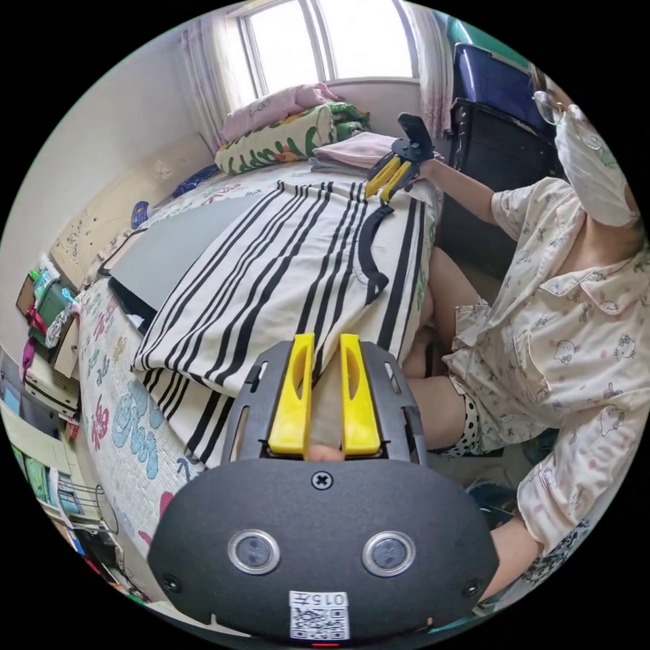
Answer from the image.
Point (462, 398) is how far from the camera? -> 39.9 cm
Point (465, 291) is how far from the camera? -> 55.7 cm
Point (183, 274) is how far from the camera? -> 38.4 cm
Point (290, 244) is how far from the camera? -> 36.3 cm
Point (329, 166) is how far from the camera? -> 67.3 cm
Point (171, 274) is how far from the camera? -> 39.9 cm
